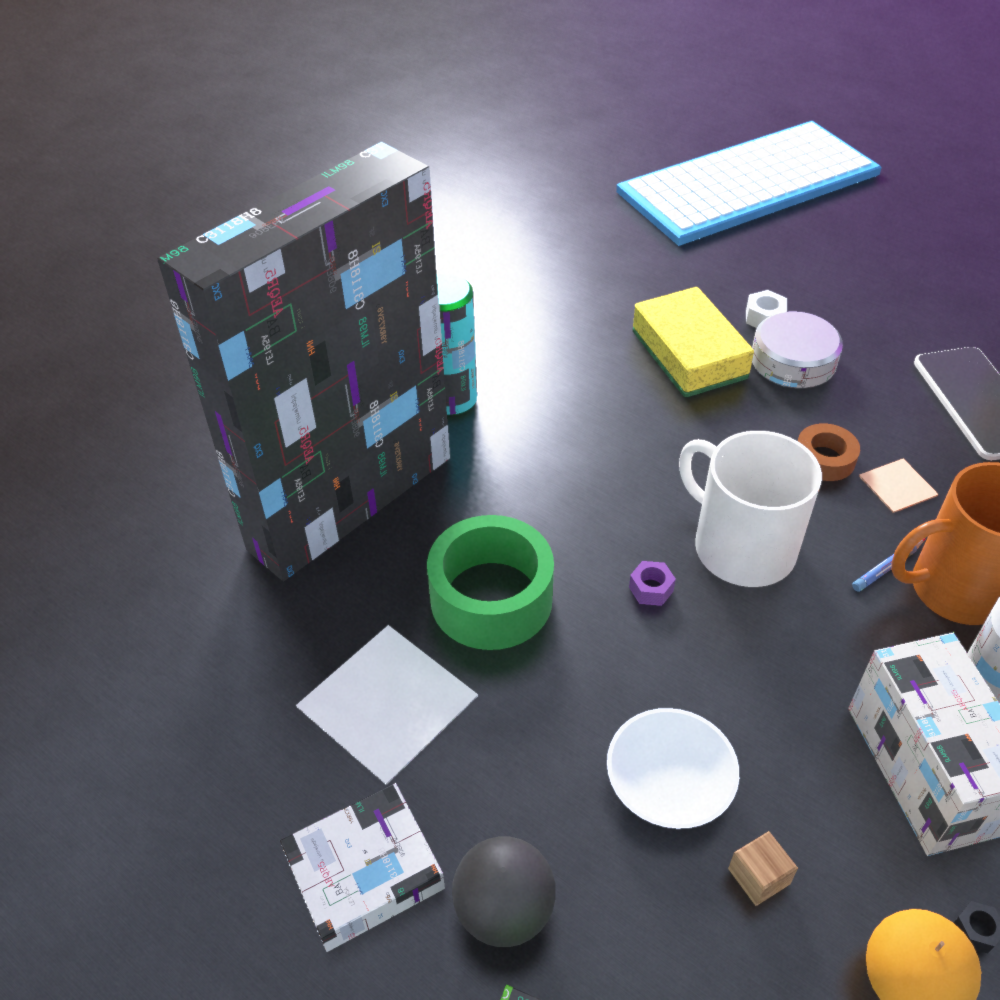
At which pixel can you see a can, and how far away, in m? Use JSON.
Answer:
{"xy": [796, 349], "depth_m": 1.025}

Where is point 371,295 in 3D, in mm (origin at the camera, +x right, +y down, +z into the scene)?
(-96, -152, 781)

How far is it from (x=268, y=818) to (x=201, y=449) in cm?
38.8

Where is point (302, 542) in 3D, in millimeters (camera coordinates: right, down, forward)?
(-165, 36, 877)

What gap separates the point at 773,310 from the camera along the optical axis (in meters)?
1.09

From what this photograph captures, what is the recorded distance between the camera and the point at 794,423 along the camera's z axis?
100.6 centimetres

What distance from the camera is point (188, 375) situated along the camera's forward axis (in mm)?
1064

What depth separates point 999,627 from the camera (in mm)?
746

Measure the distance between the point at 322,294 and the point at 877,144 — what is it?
91.1 centimetres

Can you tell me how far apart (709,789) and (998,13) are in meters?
1.41

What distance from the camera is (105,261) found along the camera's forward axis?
119.8 centimetres

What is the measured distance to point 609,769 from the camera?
74.2cm

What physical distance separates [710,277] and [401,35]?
717mm

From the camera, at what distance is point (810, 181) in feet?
4.13

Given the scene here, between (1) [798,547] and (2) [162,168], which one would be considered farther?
(2) [162,168]

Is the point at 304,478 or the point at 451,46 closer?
the point at 304,478

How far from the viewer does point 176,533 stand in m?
0.92

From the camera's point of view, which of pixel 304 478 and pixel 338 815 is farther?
pixel 304 478

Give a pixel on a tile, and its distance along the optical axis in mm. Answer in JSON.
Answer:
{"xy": [387, 703], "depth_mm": 804}
